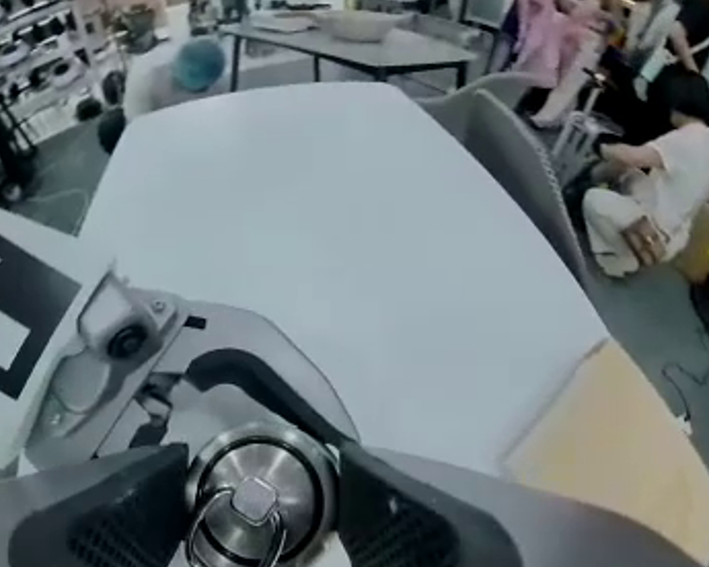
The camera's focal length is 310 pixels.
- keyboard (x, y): No keyboard in view.
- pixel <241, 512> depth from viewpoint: 7.5 cm.
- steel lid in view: Yes.
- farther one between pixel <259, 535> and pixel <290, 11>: Pixel <290, 11>.
